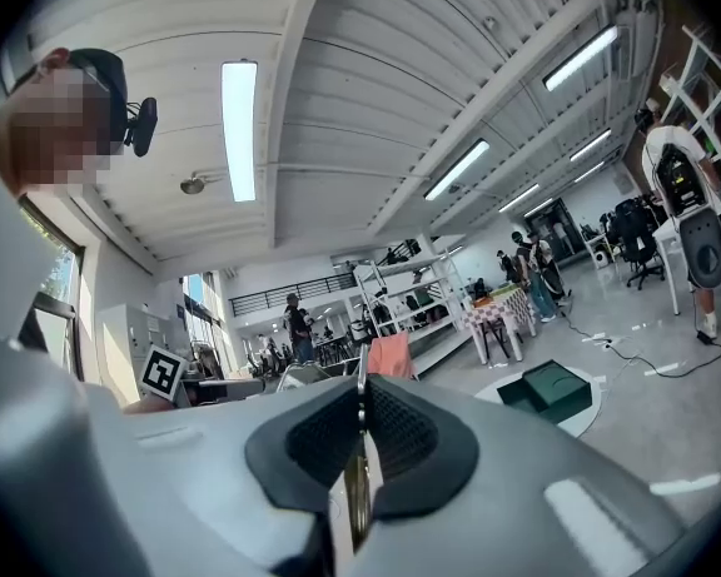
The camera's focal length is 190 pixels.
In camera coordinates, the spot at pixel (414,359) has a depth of 3.3 metres.
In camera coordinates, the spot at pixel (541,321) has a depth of 2.4 metres.
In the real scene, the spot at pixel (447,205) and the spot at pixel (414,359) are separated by 3.4 metres, point to point.
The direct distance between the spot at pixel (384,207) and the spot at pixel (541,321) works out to 3.3 metres.
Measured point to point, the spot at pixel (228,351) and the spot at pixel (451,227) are 8.3 metres apart.
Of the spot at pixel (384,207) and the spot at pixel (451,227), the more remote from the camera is the spot at pixel (451,227).
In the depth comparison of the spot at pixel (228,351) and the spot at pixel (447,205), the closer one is the spot at pixel (447,205).
